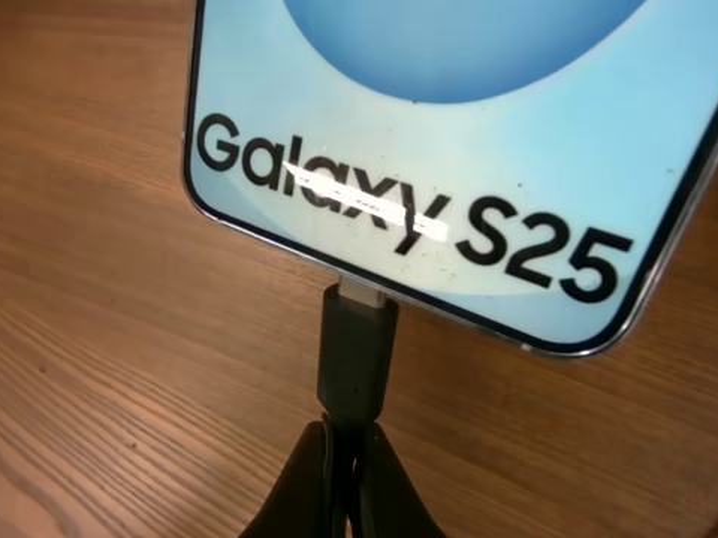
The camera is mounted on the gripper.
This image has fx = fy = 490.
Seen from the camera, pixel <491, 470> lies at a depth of 27cm.
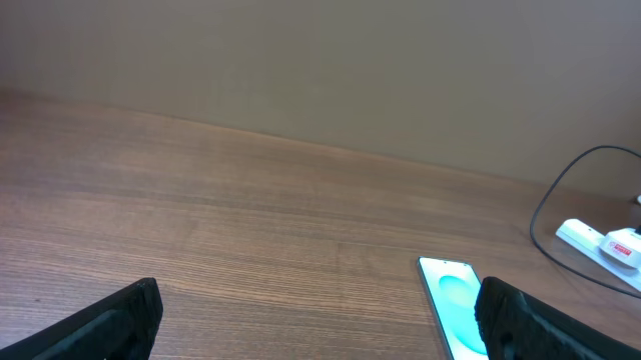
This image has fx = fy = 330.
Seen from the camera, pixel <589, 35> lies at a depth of 55cm.
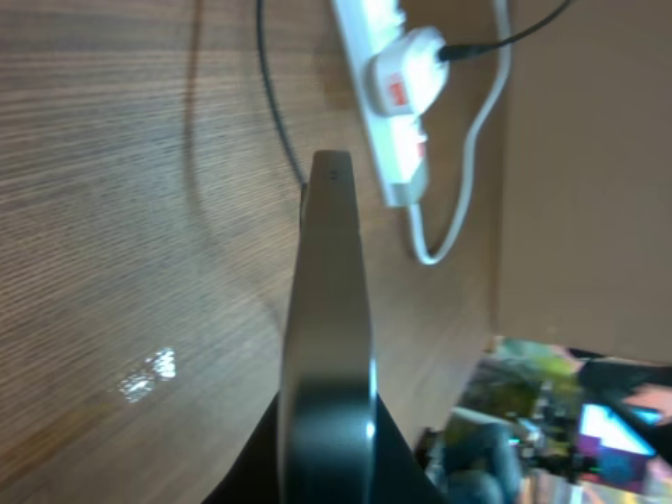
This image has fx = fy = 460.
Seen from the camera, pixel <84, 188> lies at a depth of 19cm.
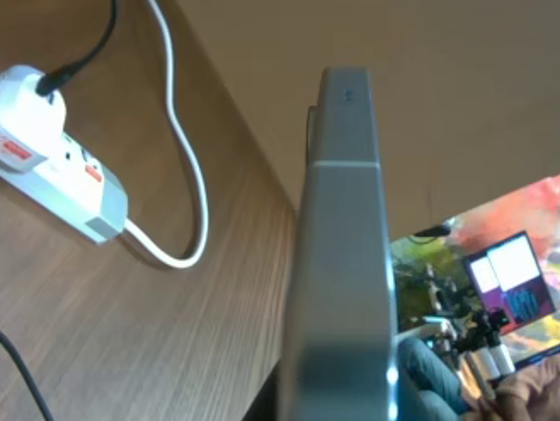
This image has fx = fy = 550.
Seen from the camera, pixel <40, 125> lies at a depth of 38cm.
